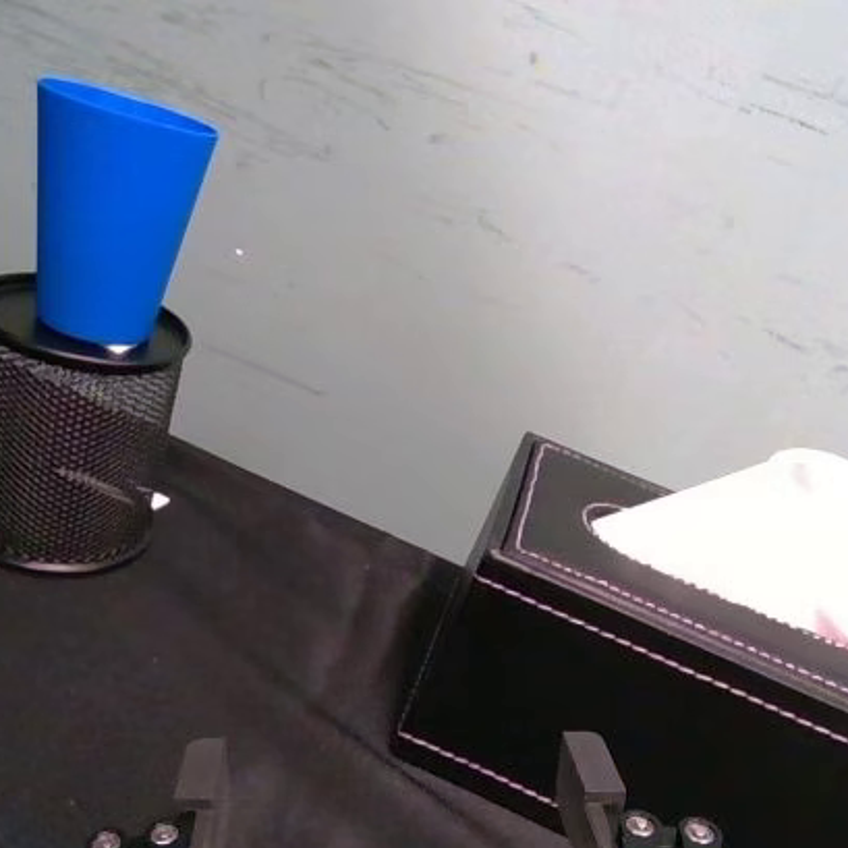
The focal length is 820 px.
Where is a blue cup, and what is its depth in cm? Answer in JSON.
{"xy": [121, 160], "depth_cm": 26.6}
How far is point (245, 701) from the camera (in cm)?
30.2
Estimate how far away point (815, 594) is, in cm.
29.0
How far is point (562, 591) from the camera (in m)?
0.259
